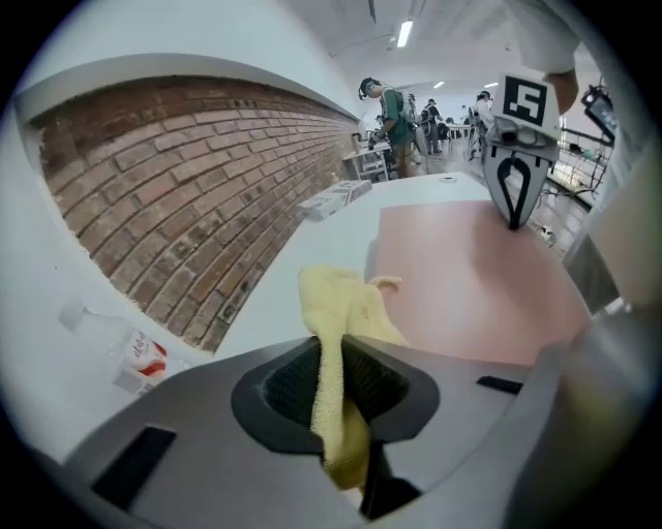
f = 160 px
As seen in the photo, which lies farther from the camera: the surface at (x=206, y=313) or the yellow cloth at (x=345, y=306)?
The surface at (x=206, y=313).
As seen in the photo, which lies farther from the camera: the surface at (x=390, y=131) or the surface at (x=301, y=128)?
The surface at (x=390, y=131).
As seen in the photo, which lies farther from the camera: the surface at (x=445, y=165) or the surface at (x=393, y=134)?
The surface at (x=445, y=165).
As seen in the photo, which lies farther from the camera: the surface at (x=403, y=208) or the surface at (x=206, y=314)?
The surface at (x=206, y=314).
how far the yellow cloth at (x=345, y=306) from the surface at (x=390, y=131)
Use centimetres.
226.6 centimeters.
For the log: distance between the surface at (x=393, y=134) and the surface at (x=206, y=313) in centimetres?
234.8 centimeters.
